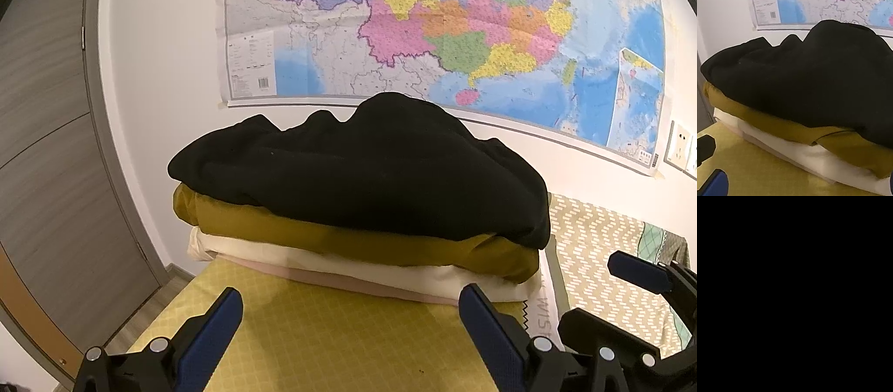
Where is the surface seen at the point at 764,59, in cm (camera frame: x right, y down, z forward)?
(-6.2, -7.8, 40.2)

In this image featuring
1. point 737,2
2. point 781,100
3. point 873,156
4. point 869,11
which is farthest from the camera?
point 737,2

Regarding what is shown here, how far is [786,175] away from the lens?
0.274 metres

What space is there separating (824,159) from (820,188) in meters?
0.047

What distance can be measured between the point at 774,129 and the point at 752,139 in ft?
0.287

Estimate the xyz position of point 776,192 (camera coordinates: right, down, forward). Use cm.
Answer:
(-2.6, 12.6, 25.0)

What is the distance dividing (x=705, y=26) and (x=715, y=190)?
46.80 inches

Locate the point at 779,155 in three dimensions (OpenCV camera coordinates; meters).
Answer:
(-0.024, 0.087, 0.298)

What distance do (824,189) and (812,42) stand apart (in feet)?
0.761

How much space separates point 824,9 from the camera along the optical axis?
1.443 feet

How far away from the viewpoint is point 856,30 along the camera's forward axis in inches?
11.83

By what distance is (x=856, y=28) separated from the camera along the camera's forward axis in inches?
12.19

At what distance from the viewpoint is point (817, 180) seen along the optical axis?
258 millimetres

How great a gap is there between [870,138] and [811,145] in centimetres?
8.1

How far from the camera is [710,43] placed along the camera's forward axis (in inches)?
43.28

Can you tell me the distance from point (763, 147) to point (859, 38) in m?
0.227

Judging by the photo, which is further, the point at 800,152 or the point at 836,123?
the point at 800,152

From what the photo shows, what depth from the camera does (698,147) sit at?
119mm

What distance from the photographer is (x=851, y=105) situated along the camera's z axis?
0.186 metres

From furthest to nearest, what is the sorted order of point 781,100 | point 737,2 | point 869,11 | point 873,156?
point 737,2 > point 869,11 > point 781,100 > point 873,156

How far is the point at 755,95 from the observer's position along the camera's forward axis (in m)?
0.268

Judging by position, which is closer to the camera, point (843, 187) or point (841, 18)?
point (843, 187)
